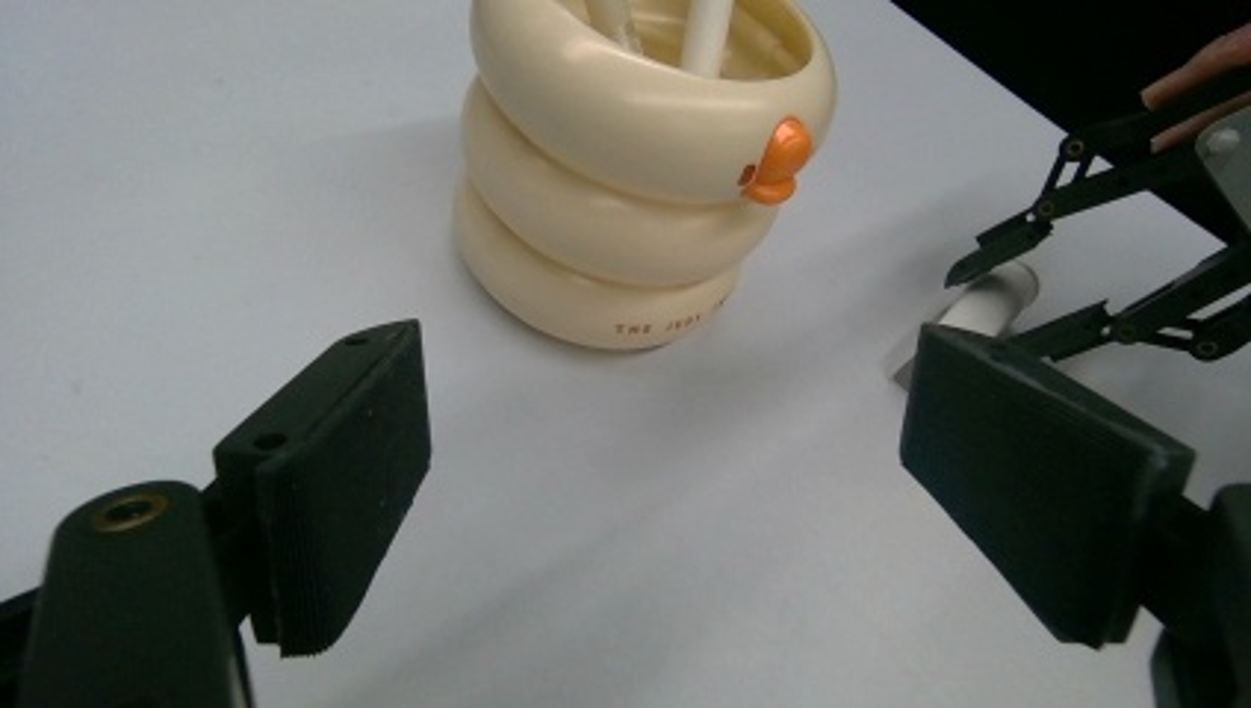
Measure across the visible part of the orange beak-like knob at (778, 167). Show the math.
Physical size ~ 2.2 cm
Endpoints: (756, 203), (805, 125)
Apparent size = sqrt((805 - 756)**2 + (203 - 125)**2) = 92 px
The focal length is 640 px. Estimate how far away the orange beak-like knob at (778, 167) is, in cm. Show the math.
Depth = focal length * physical size / apparent size = 640 * 2.2 / 92 = 15.3 cm
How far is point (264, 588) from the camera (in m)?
0.067
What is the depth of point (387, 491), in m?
0.086
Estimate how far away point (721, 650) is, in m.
0.171
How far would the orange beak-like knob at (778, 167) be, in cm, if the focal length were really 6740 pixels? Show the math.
Depth = focal length * physical size / apparent size = 6740 * 2.2 / 92 = 161.2 cm
